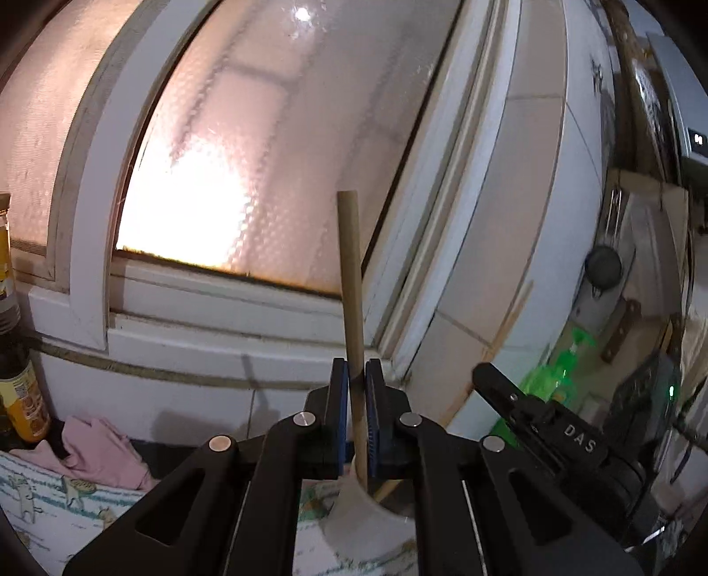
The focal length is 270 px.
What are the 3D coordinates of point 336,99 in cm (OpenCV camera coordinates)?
(-1.8, -23.3, 26.1)

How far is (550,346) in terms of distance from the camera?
369 mm

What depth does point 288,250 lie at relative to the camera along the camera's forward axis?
1.027 feet

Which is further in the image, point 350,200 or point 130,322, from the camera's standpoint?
point 130,322

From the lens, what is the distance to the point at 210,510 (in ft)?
0.13

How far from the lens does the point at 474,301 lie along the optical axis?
287 mm

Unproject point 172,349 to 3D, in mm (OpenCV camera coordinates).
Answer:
(-165, 49, 207)

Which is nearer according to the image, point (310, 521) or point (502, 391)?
point (502, 391)

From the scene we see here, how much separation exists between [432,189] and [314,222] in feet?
0.53

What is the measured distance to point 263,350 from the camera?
0.876 feet

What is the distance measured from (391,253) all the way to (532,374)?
0.30 meters

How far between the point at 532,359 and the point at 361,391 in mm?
357

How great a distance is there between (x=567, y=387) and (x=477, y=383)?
0.935 ft

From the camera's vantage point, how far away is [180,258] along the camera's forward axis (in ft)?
0.84

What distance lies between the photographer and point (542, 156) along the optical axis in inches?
8.72

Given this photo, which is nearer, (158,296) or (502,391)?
(502,391)

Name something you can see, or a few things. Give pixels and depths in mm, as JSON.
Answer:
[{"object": "cup", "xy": [363, 519], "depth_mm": 140}]

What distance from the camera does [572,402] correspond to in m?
0.29
